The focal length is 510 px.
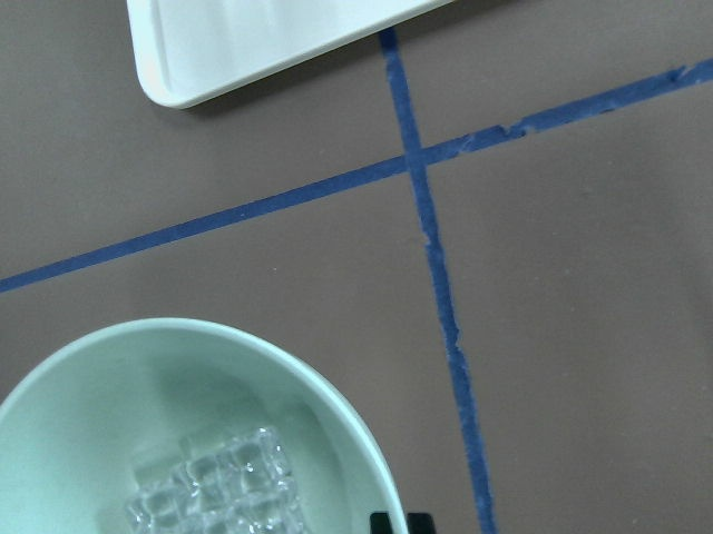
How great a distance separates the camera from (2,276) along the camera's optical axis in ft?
1.319

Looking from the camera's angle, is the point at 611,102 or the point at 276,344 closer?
the point at 611,102

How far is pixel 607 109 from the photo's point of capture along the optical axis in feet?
0.838

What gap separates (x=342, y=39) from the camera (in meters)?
0.298

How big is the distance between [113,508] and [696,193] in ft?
0.931

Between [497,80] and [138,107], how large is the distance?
0.242 m

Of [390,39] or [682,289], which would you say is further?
[390,39]

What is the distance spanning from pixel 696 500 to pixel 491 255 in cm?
14.8

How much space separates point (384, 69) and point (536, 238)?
0.422ft

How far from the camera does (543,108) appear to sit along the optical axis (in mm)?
266

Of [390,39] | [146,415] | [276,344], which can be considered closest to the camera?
[146,415]

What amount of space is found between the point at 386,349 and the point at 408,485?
0.075 meters

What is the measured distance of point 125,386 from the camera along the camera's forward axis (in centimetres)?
19.0

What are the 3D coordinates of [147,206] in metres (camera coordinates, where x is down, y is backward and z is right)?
(-0.041, -0.354, -0.144)

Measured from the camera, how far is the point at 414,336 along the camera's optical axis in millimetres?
286

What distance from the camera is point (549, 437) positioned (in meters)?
0.261

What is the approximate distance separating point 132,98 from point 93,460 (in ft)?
0.861

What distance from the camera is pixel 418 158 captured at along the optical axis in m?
0.288

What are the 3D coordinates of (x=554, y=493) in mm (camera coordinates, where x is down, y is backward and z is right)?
(115, -259, 99)

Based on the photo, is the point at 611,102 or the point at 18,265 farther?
the point at 18,265

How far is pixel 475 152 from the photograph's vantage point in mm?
277

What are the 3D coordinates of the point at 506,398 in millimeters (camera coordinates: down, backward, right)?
(70, -269, 77)

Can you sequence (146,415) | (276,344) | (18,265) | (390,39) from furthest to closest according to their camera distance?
1. (18,265)
2. (276,344)
3. (390,39)
4. (146,415)
